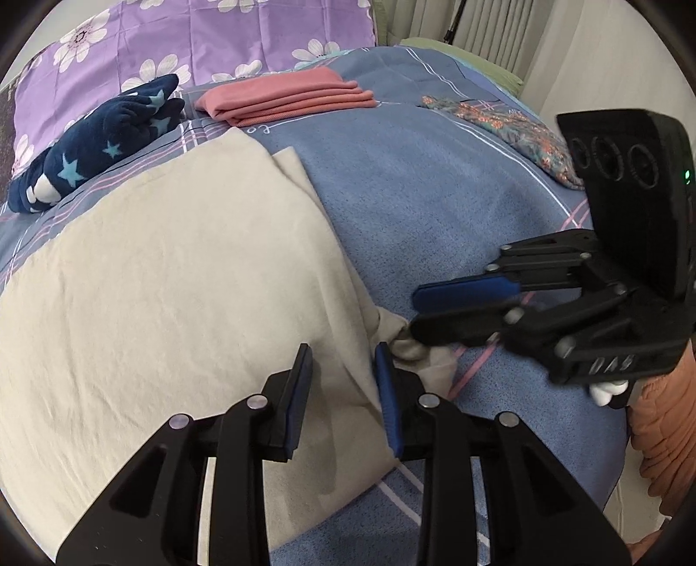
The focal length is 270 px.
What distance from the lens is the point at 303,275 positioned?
140mm

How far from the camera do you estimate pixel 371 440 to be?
0.363 ft

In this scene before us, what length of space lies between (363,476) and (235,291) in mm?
117

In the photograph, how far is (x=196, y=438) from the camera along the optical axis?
63mm

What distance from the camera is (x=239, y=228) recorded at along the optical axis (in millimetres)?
160

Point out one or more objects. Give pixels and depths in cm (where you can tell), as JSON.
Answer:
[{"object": "blue blanket-covered bed", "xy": [435, 196]}, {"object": "large beige cotton garment", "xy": [173, 283], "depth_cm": 13.9}, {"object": "purple flowered pillow", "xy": [195, 34]}, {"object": "folded salmon-pink garment", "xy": [286, 98]}]

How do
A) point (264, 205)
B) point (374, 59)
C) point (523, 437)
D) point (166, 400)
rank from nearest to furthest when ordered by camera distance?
point (523, 437) → point (166, 400) → point (264, 205) → point (374, 59)

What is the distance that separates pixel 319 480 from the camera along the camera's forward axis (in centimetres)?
9.7

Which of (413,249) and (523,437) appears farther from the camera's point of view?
(413,249)

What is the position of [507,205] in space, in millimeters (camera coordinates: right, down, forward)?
(134, -65, 187)

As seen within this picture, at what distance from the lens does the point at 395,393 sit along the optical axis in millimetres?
84

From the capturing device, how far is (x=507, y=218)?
18.1cm

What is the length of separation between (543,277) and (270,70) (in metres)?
0.99

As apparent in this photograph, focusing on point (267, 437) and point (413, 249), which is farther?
point (413, 249)

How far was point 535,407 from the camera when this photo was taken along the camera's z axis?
0.12m

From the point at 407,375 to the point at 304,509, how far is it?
0.264ft

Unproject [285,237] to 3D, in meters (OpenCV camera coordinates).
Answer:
(-0.035, -0.027, 0.151)

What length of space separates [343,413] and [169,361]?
0.10 metres
